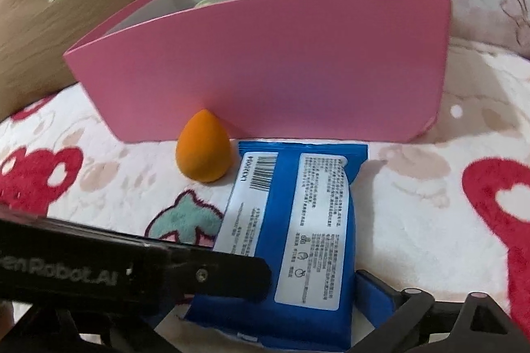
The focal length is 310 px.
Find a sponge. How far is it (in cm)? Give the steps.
Position in the image: (202, 155)
Endpoints: (181, 173), (225, 129)
Apparent size = √((225 − 181)² + (173 − 129)²) = 62 px
Physical size ≈ 4.3 cm
Depth = focal length × physical size ÷ apparent size = 310 × 4.3 ÷ 62 = 21.5 cm
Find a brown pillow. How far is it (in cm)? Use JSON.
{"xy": [63, 6], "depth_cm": 33.0}
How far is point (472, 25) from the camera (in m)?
0.245
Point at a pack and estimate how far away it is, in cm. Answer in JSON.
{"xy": [299, 234], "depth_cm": 14.2}
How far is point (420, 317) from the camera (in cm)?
7.5
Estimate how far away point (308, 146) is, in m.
0.176
